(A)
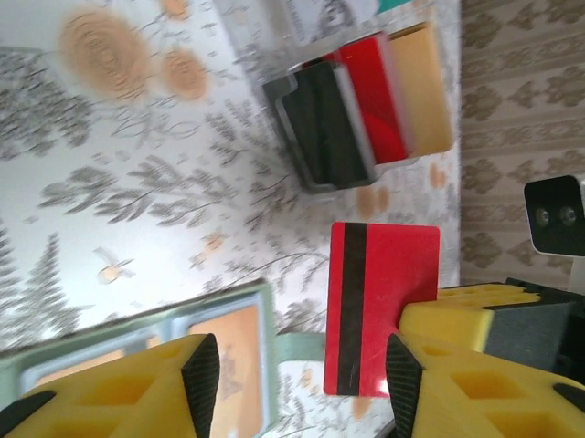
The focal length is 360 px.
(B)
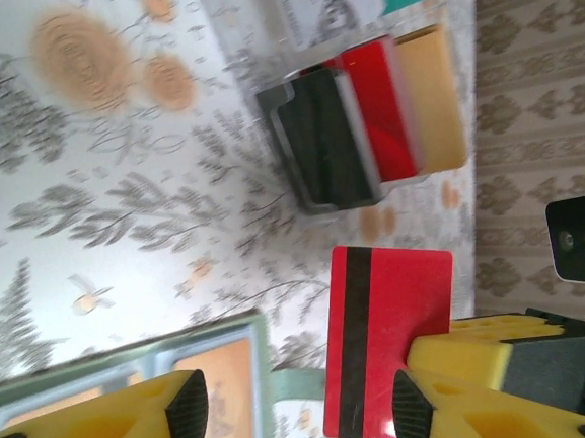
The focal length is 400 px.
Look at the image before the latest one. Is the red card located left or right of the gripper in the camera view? right
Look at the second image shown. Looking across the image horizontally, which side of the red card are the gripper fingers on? left
